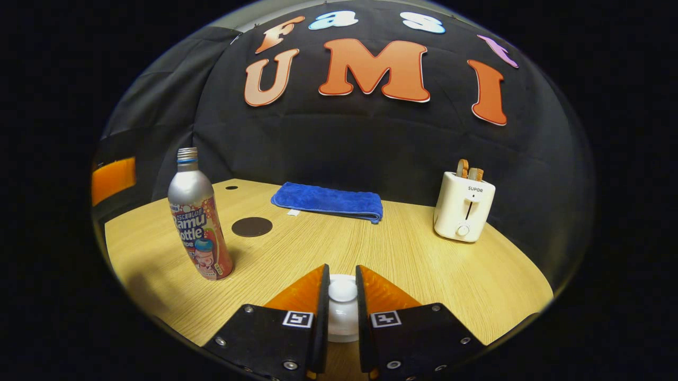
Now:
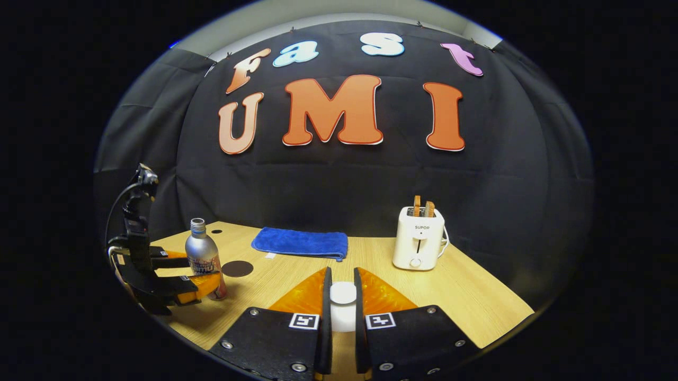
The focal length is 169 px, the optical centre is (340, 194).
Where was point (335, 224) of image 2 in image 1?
[366, 184]
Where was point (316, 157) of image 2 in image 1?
[355, 109]
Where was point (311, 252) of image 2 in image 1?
[343, 210]
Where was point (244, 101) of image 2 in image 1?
[277, 57]
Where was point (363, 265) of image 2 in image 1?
[402, 230]
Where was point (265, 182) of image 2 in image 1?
[293, 134]
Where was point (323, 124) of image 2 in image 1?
[366, 77]
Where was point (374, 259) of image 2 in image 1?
[412, 225]
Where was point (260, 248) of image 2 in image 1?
[281, 204]
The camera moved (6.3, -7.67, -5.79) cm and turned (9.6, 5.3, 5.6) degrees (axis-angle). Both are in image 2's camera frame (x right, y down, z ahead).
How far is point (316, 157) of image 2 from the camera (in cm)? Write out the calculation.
In image 1: (355, 109)
Lens distortion: too large to triangulate
Depth ≈ 57.8 cm
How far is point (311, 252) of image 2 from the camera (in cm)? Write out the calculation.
In image 1: (343, 210)
Lens distortion: too large to triangulate
Depth ≈ 48.9 cm
